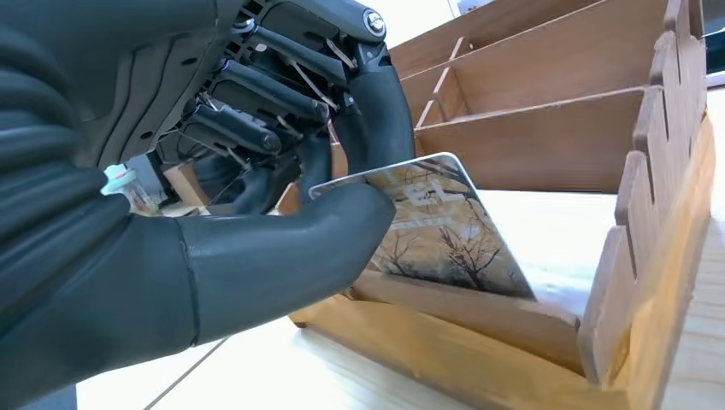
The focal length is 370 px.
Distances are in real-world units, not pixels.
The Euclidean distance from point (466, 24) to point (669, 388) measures 211 millimeters.
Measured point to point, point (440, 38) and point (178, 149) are 1011 millimeters apart.
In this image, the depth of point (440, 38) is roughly 245 millimeters.
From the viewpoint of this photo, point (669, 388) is 128 millimeters away.
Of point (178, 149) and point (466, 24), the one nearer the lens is point (466, 24).
